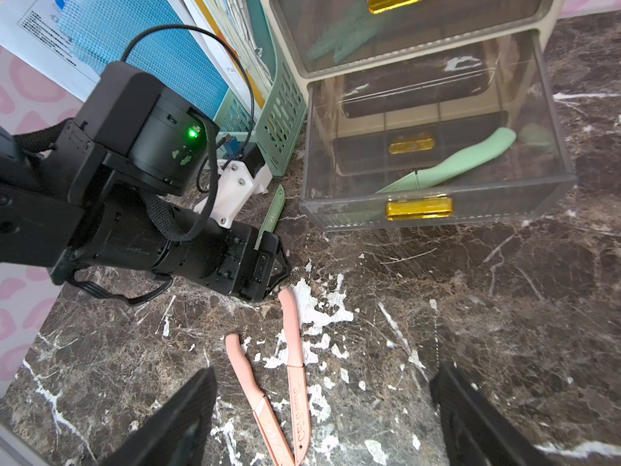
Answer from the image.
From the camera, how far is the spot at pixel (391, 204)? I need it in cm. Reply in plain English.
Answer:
In camera coordinates, the spot at pixel (391, 204) has a depth of 20.5 cm.
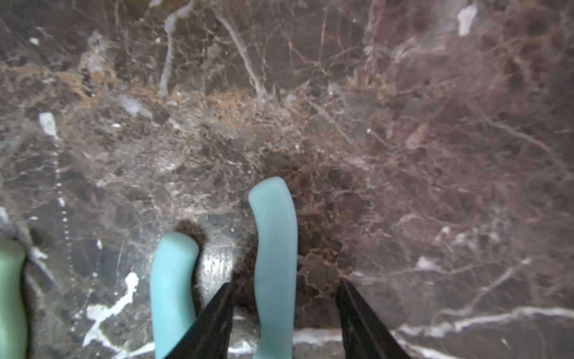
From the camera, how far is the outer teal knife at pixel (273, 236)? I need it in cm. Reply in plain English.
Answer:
In camera coordinates, the outer teal knife at pixel (273, 236) has a depth of 8.8 cm.
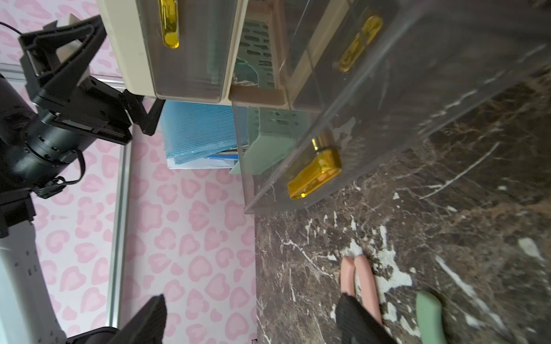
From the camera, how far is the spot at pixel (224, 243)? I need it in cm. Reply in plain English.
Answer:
In camera coordinates, the spot at pixel (224, 243) has a depth of 74.8 cm.
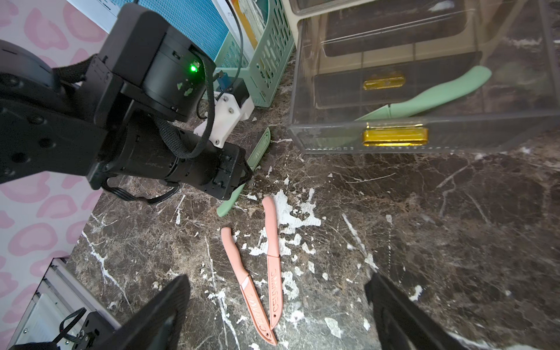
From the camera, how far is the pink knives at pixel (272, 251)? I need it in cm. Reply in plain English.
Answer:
In camera coordinates, the pink knives at pixel (272, 251) has a depth of 29.4 cm.
